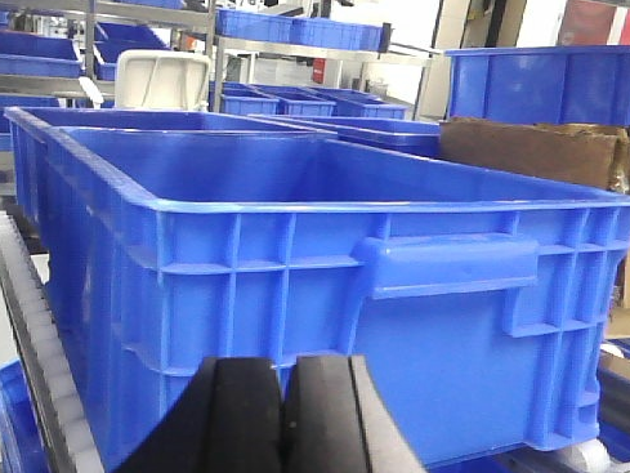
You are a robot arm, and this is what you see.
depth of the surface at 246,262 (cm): 30
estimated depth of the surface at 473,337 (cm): 39
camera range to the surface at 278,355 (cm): 32
